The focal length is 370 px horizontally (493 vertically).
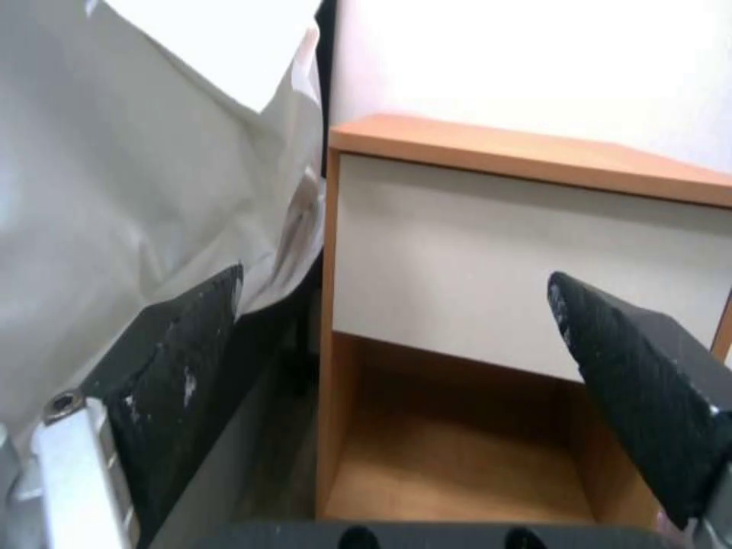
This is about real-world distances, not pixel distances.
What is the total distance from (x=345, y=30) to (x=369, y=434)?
1.722 feet

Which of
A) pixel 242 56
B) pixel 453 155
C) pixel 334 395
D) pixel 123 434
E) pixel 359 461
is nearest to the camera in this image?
pixel 123 434

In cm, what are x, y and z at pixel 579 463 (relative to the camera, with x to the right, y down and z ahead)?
(34.4, 23.2, 59.4)

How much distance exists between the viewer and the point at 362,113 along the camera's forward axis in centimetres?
67.7

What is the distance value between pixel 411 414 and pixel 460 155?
1.469 feet

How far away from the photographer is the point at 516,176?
1.046 ft

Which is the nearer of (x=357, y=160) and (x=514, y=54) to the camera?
(x=357, y=160)

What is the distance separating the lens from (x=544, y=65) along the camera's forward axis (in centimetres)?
60.3

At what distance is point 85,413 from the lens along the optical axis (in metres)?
0.07

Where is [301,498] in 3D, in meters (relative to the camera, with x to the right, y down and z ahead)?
(-0.102, 0.267, 0.582)

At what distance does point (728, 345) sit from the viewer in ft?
1.10

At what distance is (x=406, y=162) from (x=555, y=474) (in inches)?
18.93

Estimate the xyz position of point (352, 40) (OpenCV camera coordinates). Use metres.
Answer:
(-0.025, -0.307, 0.651)

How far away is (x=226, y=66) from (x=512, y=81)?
0.63 m

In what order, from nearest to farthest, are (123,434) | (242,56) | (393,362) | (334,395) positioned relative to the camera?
1. (123,434)
2. (242,56)
3. (334,395)
4. (393,362)

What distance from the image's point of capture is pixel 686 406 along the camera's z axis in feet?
0.24

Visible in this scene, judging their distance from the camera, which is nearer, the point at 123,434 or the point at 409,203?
the point at 123,434

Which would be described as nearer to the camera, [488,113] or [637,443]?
[637,443]

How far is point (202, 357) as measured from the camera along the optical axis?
96 mm

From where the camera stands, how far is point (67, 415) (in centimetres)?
6.5

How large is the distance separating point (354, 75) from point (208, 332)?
0.63 metres

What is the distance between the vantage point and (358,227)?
36.7 centimetres

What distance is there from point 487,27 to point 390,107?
0.611ft
